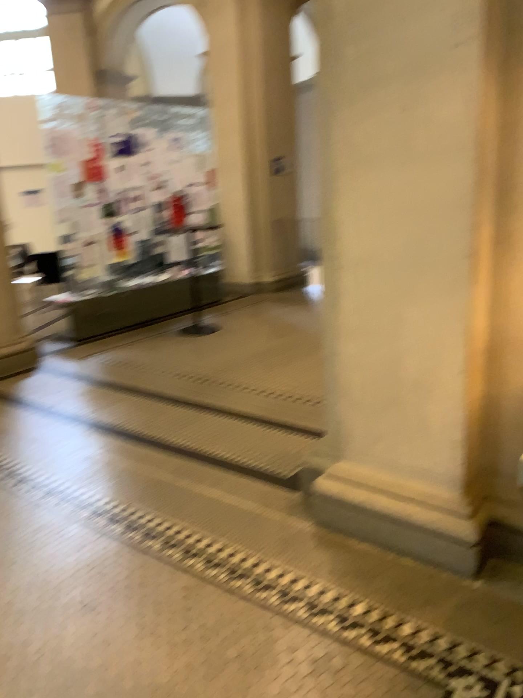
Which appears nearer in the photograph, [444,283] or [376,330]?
[444,283]

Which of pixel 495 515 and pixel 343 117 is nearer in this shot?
pixel 343 117

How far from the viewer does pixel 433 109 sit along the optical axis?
6.39 feet

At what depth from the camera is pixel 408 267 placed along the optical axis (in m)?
2.14

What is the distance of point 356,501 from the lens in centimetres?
243

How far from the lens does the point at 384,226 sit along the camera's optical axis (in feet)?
7.07

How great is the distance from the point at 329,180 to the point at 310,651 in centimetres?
168

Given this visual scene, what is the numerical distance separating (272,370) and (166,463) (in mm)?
1735

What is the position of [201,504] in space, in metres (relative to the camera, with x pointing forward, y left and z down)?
(2.85, 0.30, 0.77)

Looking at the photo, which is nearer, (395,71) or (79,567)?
(395,71)

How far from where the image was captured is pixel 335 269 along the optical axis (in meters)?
2.34

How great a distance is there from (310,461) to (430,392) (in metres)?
1.03

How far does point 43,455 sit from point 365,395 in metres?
2.10

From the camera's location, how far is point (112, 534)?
8.67ft

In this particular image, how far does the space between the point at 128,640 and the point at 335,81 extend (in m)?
2.12

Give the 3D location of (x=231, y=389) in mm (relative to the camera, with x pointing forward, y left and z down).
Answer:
(4461, 238, 329)

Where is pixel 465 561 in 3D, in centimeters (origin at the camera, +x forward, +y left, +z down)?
(221, -77, 82)

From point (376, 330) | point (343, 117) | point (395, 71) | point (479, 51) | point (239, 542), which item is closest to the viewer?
point (479, 51)

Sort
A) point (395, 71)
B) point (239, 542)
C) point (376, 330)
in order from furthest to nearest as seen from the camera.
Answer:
point (239, 542), point (376, 330), point (395, 71)

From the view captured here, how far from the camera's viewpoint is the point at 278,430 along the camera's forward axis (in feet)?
11.9

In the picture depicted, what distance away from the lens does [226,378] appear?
472 centimetres

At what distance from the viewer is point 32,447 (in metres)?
3.61

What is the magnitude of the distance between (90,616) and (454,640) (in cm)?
129
